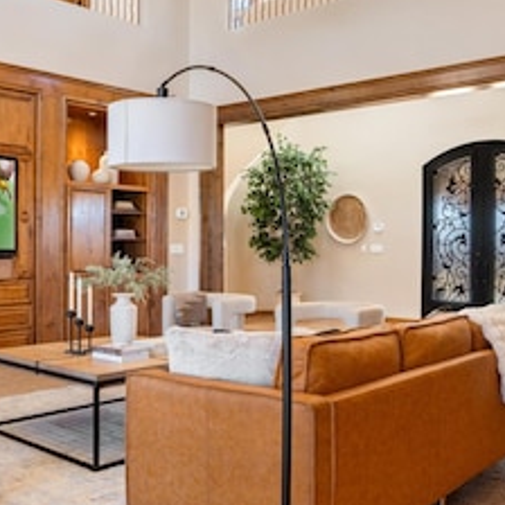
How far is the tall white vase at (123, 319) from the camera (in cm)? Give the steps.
Edge pixels: (123, 292), (123, 346)
Real size ≈ 33.2 cm
Size in the image = 346 - 292 = 54 px
Focal length ≈ 710 px
Distance = focal length × real size / size in the image = 710 × 33.2 / 54 = 436.5 cm
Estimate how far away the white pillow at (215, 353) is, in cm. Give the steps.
Edge pixels: (165, 354), (280, 359)
Real size ≈ 39.4 cm
Size in the image = √((280 - 165)² + (359 - 354)²) = 115 px
Distance = focal length × real size / size in the image = 710 × 39.4 / 115 = 243.3 cm
